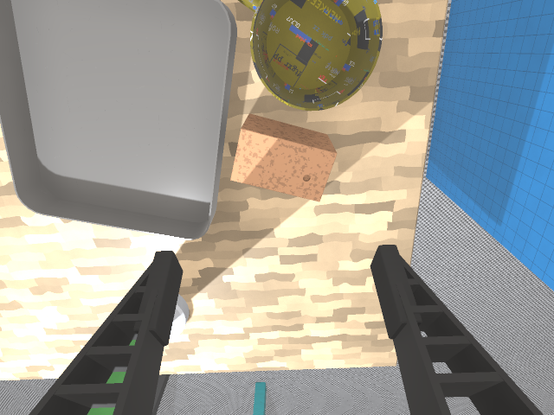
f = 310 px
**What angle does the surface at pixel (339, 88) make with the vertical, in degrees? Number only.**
5

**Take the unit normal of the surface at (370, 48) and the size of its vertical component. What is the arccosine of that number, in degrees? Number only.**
88

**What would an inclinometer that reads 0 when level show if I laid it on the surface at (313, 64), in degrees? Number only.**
0

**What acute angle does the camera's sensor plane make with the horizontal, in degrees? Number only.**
27

